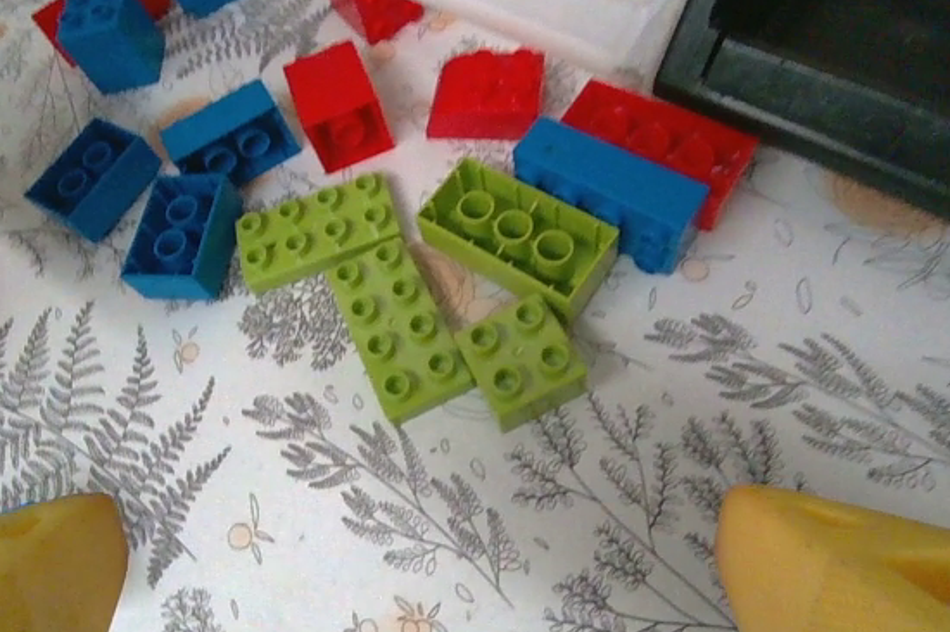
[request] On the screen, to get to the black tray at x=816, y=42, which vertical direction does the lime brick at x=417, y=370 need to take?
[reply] up
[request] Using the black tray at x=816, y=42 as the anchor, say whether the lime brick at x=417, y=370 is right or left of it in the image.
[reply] left
